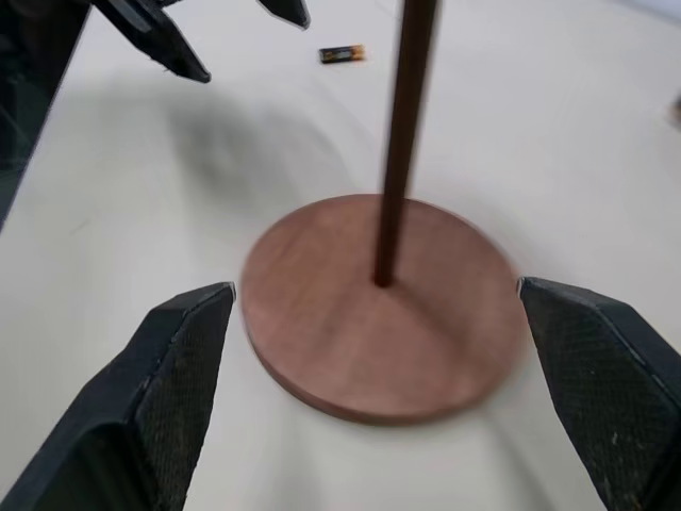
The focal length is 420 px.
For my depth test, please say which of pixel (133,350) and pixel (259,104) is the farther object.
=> Pixel (259,104)
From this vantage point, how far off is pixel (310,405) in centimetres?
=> Approx. 17.4 cm
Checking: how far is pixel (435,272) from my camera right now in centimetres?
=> Approx. 20.7 cm
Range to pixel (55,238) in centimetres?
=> Approx. 25.1 cm
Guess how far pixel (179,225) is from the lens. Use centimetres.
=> Approx. 25.8 cm
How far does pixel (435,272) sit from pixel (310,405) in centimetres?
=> Approx. 8.7 cm
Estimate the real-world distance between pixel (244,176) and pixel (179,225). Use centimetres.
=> Approx. 6.1 cm
